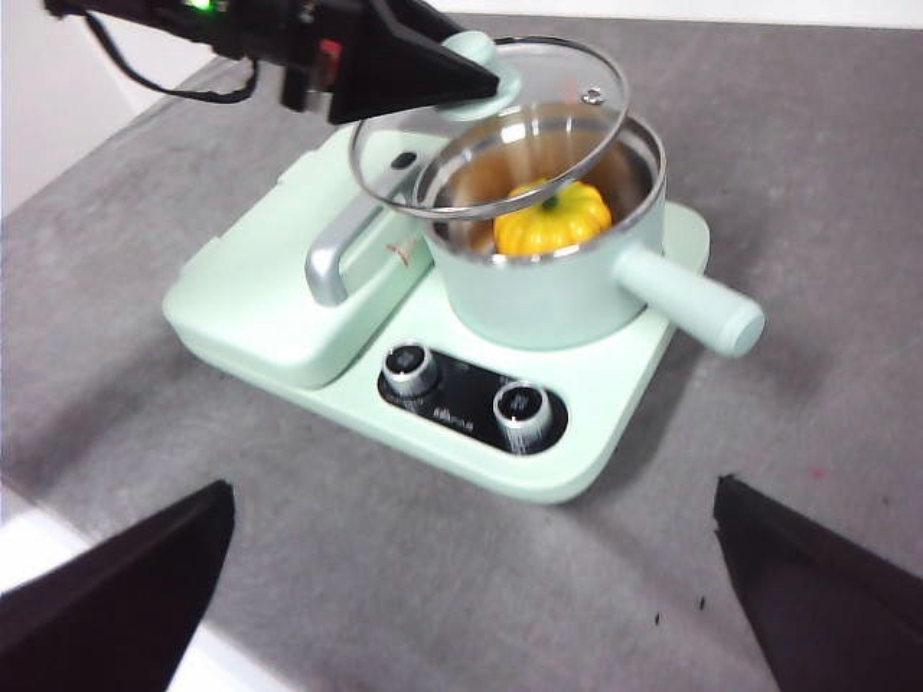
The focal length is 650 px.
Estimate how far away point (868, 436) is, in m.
0.399
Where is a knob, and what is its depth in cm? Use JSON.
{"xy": [521, 402], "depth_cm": 38.0}
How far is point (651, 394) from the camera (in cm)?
45.1
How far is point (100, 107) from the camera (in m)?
0.889
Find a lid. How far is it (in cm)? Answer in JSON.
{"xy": [555, 114], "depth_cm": 41.3}
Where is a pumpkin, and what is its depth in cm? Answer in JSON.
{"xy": [574, 215], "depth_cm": 42.9}
